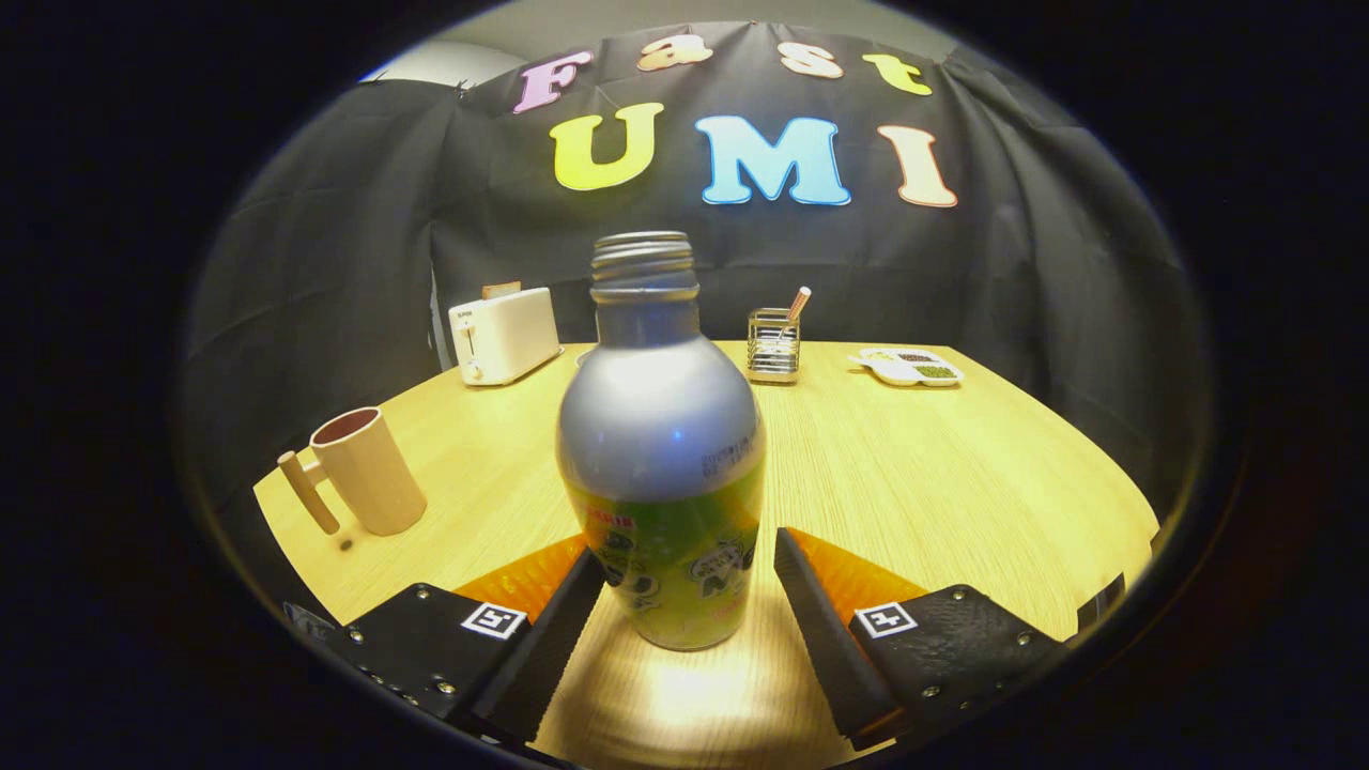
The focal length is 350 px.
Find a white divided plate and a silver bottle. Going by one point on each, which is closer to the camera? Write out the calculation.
White divided plate: pixel (910, 366), depth ≈ 46.2 cm
Silver bottle: pixel (663, 428), depth ≈ 8.0 cm
Depths: 8.0 < 46.2
Closer: silver bottle
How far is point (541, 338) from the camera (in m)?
0.645
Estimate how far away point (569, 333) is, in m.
0.880
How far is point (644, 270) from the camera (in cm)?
7.9
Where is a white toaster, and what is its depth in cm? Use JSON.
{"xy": [504, 334], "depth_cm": 52.5}
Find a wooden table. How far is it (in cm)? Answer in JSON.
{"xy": [942, 480], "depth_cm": 22.9}
